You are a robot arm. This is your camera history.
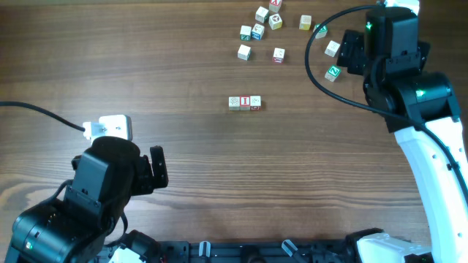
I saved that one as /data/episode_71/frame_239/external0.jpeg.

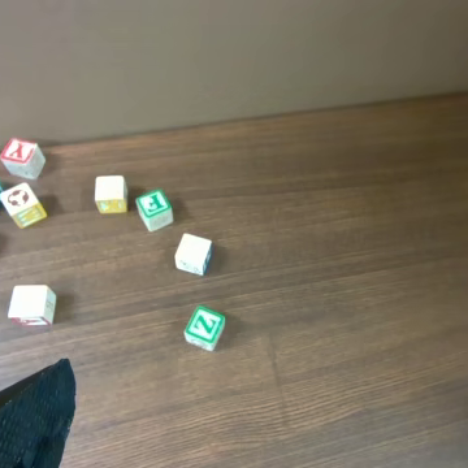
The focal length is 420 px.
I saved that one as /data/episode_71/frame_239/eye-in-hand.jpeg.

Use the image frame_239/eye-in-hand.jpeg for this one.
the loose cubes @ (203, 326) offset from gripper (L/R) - left 7.3 cm
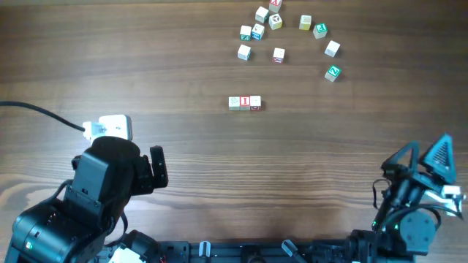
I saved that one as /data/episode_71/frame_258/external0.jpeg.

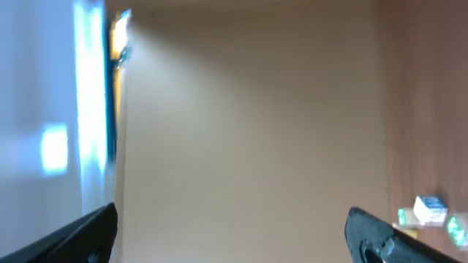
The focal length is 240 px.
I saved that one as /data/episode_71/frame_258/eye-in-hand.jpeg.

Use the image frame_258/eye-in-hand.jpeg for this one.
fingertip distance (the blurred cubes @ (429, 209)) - 43.8 cm
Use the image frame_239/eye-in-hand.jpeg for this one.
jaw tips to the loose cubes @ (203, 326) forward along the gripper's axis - 25.8 cm
